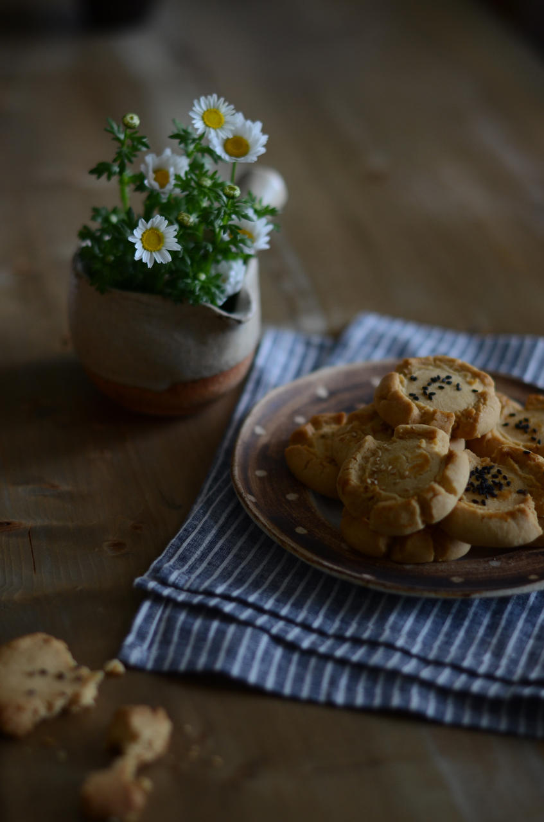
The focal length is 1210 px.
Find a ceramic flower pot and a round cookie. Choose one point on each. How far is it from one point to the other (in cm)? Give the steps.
Ceramic flower pot: at (162, 343), depth ≈ 59.4 cm
Round cookie: at (403, 479), depth ≈ 52.7 cm
Gap in the image plane ≈ 12.8 cm
Depth gap = 59.4 - 52.7 = 6.7 cm
Distance = √(gap in the image plane² + depth gap²) = √(12.8² + 6.7²) = 14.4 cm
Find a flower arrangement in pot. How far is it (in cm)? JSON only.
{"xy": [175, 262], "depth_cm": 57.8}
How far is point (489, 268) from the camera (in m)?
0.80
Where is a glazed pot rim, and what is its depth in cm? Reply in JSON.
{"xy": [164, 300], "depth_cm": 58.3}
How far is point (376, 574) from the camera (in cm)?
52.2
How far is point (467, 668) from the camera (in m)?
0.51
